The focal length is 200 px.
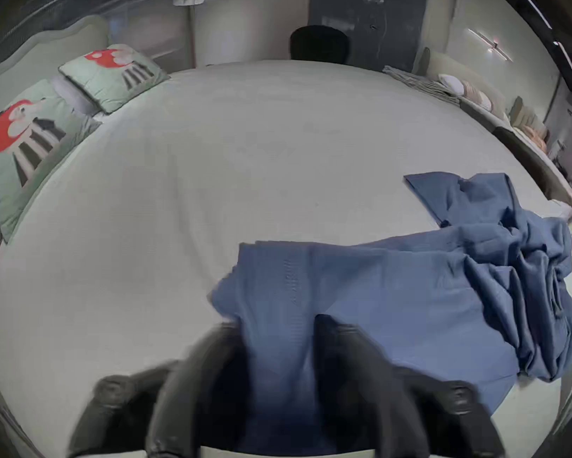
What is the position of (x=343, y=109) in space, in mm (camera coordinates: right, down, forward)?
(104, -220, 314)

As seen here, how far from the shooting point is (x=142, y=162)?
0.215 m

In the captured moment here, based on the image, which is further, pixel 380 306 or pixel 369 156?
pixel 369 156

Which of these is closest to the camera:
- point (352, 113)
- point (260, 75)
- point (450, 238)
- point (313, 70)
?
point (450, 238)

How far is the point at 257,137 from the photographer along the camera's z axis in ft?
0.772

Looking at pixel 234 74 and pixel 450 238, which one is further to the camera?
pixel 234 74

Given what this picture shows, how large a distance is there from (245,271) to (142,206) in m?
0.129

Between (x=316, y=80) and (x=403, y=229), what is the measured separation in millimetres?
529

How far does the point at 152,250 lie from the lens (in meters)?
0.138

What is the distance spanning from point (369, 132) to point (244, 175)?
0.200 metres

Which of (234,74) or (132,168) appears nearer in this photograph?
(132,168)

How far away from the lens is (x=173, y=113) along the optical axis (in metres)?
0.317

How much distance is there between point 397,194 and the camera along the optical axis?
17.8 cm

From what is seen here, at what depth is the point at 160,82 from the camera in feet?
2.045

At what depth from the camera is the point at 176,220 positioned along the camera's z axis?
0.156m

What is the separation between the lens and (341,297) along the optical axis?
0.136 metres

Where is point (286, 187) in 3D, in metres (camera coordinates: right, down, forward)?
(0.001, -0.038, 0.179)

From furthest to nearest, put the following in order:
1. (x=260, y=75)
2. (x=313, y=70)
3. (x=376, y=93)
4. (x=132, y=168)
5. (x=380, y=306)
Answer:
(x=313, y=70)
(x=260, y=75)
(x=376, y=93)
(x=132, y=168)
(x=380, y=306)

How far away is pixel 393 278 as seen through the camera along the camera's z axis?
0.143 metres

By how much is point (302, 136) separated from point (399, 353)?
10.02 inches

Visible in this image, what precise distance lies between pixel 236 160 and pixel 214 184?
1.66 inches

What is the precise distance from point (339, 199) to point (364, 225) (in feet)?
0.108

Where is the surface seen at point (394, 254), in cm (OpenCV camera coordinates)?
(9.0, 2.1, 15.1)
